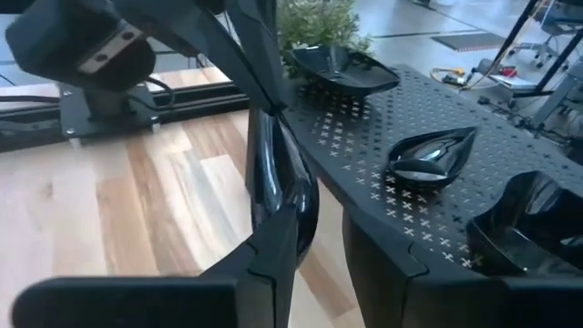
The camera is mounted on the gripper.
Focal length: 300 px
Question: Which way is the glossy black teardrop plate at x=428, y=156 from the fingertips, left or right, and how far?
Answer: 9.1 cm right

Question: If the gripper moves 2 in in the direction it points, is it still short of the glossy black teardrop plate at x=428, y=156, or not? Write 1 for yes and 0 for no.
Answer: 1

